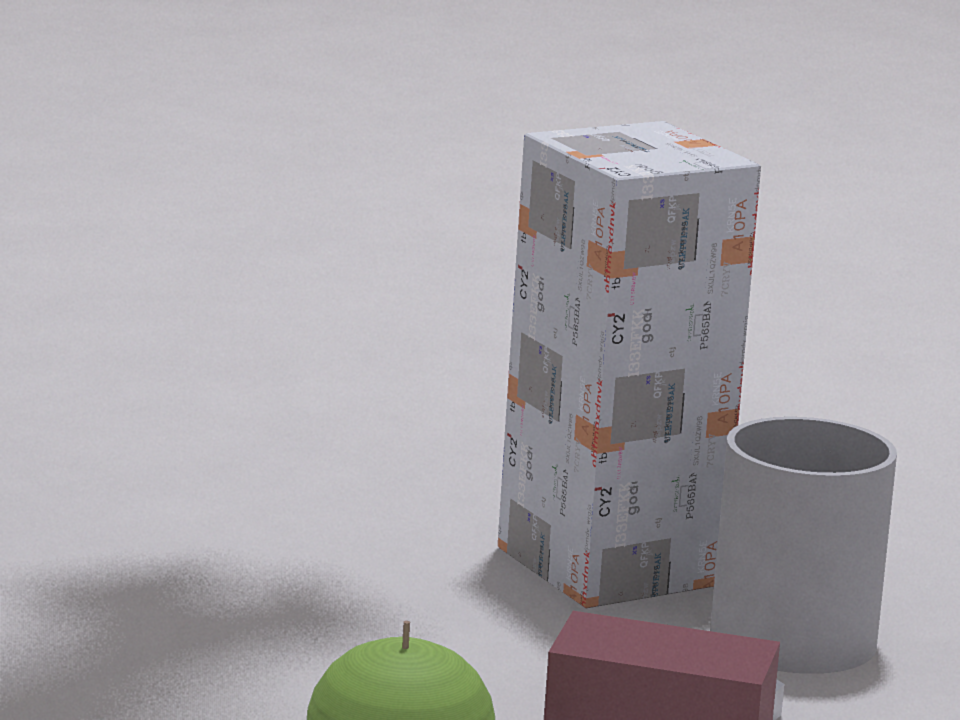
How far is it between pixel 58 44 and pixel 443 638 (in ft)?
3.427

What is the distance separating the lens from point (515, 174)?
82.27 inches

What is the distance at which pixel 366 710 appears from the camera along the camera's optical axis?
47.26 inches

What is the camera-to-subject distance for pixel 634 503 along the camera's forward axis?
4.686ft

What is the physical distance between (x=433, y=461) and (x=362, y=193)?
1.514 ft

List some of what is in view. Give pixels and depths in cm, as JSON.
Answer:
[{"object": "mug", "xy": [804, 540], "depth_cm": 136.3}]

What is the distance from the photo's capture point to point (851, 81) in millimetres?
2378

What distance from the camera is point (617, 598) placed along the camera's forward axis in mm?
1439

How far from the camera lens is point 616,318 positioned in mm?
1394

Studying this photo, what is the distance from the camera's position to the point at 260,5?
2497 millimetres

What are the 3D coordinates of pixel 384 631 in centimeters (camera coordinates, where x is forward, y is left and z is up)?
(139.7, 4.0, -11.3)

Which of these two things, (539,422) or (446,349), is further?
(446,349)

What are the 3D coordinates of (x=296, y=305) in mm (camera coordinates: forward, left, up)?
(1811, 99, 29)

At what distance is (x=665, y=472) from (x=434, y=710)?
261 millimetres

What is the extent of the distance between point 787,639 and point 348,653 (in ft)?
0.754

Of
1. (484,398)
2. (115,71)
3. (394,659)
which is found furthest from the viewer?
(115,71)

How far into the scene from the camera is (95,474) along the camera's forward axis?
5.089 ft

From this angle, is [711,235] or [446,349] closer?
[711,235]
